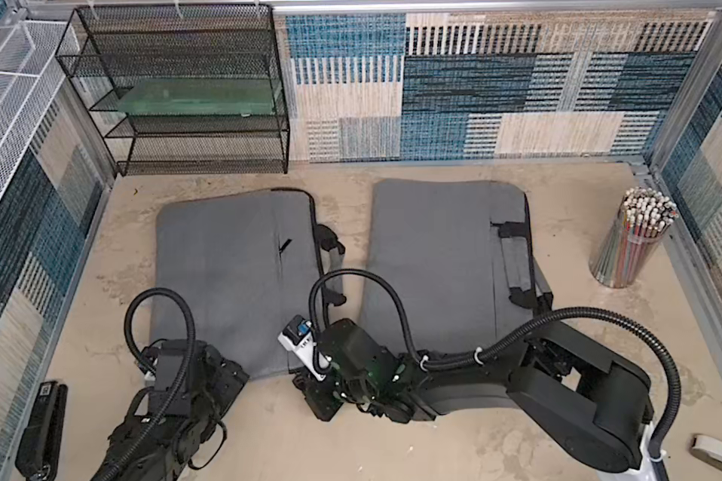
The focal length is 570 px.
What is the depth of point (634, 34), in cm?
104.9
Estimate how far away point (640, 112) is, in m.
1.19
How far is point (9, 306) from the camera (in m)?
0.92
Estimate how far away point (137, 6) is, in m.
0.94
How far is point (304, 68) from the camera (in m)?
1.09
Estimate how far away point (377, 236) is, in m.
1.08
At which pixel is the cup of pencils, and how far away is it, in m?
(643, 215), 0.900 m
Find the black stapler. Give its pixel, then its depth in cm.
(50, 410), 87.6 cm
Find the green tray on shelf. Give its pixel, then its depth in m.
(201, 98), 0.951 m
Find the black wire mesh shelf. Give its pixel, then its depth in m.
(174, 88), 0.996 m
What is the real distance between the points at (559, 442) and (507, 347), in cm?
9.9
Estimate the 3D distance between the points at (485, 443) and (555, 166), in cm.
63.0
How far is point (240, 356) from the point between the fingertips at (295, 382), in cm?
10.1
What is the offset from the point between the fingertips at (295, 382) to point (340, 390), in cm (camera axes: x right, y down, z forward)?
7.6, -2.3, -11.9
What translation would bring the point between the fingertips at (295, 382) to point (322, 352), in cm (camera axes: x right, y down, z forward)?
5.5, -8.9, -17.8
